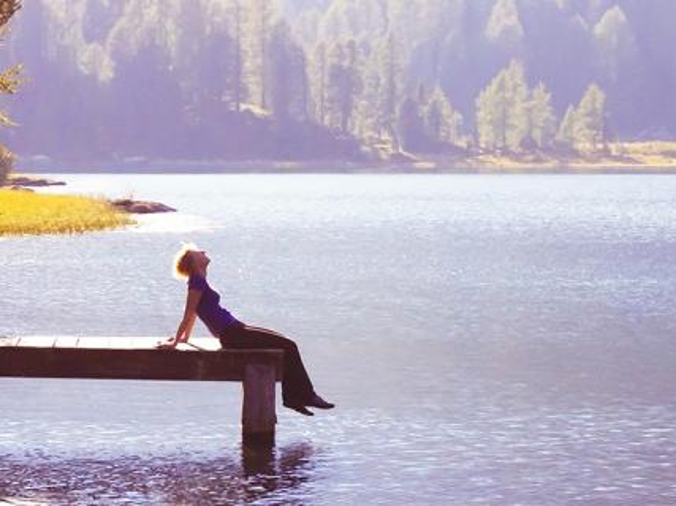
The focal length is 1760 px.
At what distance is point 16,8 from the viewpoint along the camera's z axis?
2215 centimetres

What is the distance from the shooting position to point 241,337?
78.6ft

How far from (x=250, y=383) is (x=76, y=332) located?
1926cm

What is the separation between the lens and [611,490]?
2335 cm

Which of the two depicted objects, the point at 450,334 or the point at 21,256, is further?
the point at 21,256

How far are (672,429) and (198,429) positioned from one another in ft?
25.6

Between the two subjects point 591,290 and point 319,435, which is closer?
point 319,435

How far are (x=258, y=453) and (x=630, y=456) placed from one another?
5604 millimetres

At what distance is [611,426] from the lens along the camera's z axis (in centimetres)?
2925

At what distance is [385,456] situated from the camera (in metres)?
25.7

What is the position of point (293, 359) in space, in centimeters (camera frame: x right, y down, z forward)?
(-62, 150, 2456)

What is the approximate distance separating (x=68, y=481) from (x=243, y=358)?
2.87m

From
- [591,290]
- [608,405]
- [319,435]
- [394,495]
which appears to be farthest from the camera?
[591,290]

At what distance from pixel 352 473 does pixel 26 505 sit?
16.1 ft

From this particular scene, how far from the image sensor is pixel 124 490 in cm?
2234

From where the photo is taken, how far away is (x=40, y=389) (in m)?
31.4

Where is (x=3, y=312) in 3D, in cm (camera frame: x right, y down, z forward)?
(-891, 158, 4679)

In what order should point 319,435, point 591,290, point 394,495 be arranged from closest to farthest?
point 394,495, point 319,435, point 591,290

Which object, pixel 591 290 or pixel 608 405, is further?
pixel 591 290

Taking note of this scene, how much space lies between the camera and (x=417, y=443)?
88.4ft

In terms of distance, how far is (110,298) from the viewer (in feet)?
174

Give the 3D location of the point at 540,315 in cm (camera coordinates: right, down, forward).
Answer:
(581, 179, 5038)

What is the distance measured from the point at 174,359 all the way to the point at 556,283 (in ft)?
133
